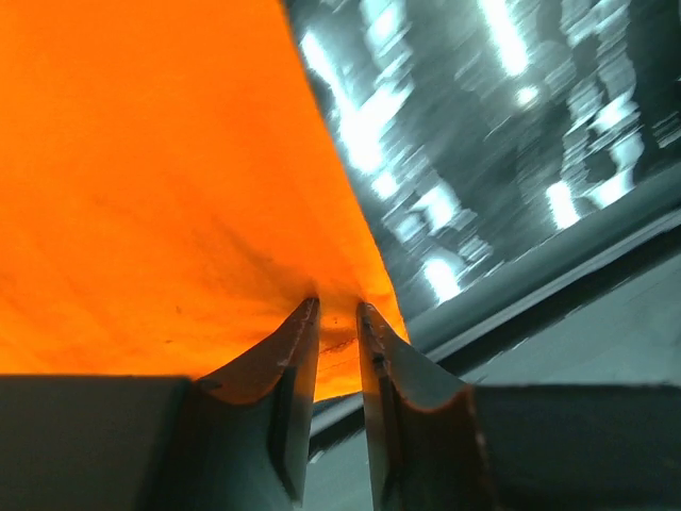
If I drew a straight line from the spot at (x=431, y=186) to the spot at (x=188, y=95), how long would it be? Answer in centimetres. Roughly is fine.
8 cm
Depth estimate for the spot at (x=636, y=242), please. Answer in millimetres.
174 mm
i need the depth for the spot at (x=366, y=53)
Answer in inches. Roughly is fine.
5 in
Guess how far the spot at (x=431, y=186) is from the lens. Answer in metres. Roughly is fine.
0.14 m
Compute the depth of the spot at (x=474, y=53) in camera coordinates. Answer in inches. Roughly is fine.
5 in
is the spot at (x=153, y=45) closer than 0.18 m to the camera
Yes
